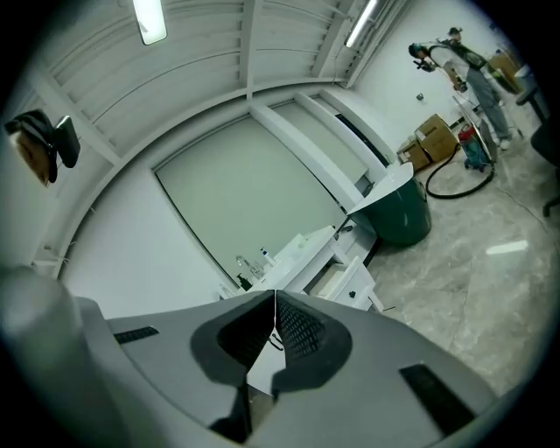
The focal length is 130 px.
Depth estimate for the spot at (x=269, y=119), please.
It's about 1.44 metres away.
Depth estimate for the spot at (x=343, y=205), please.
It's about 1.55 metres away.
Depth estimate for the spot at (x=257, y=171), please.
It's about 1.43 metres away.
Depth estimate for the spot at (x=166, y=165), please.
It's about 1.22 metres away.
Depth estimate for the spot at (x=382, y=143), please.
It's about 1.80 metres away.
Depth estimate for the spot at (x=202, y=138), please.
It's about 1.35 metres away.
i need the depth for the spot at (x=262, y=228)
1.33 metres from the camera.
The spot at (x=202, y=138) and the spot at (x=262, y=228): distance?
Close to 1.37 metres.
